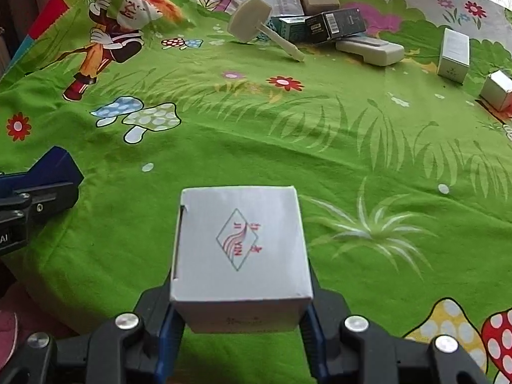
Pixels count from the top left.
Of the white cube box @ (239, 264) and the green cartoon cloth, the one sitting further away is the green cartoon cloth.
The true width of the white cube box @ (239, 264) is 4.1 centimetres.
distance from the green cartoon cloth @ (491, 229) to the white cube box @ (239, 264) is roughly 21.1 centimetres
